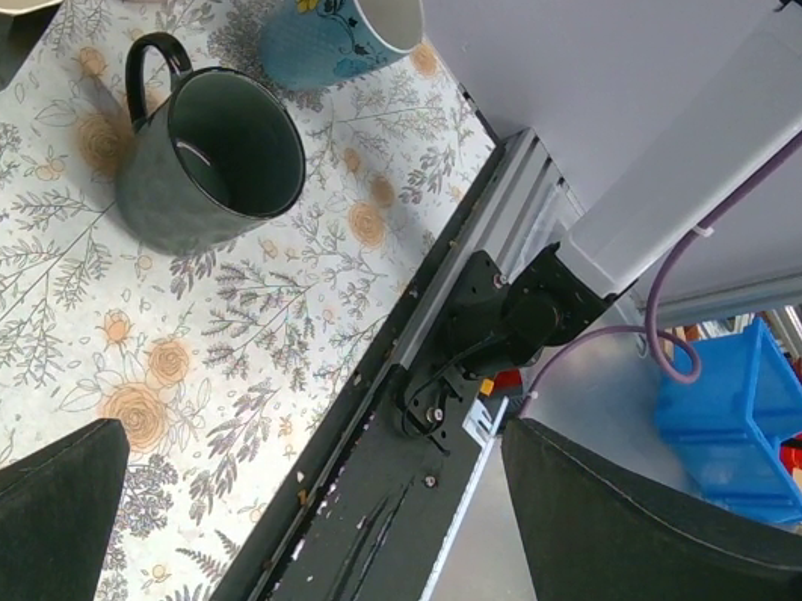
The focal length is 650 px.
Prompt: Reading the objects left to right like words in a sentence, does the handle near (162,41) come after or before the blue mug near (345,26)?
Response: before

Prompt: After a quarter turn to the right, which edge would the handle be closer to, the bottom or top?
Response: top

